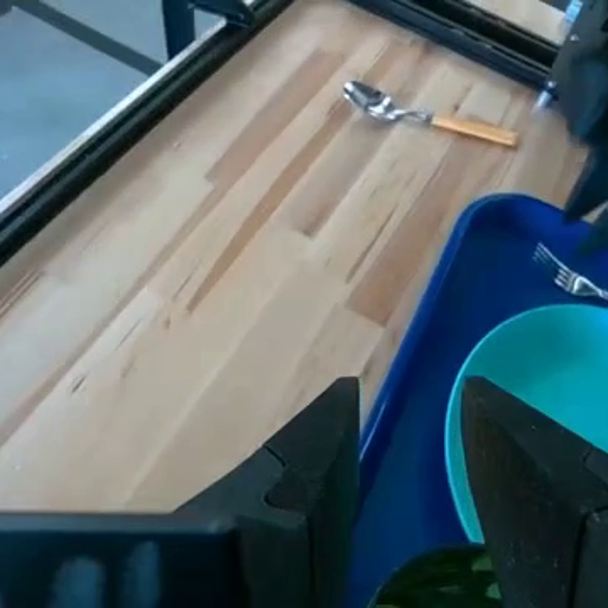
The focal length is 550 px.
Is the tray at pixel <488, 281> less than 30 inches away from the gripper tips or not?
yes

